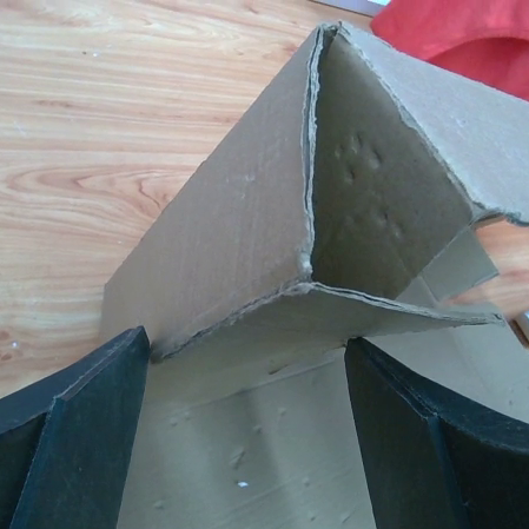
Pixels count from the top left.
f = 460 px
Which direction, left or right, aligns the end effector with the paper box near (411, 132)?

Right.

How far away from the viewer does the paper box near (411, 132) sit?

10.0 cm.

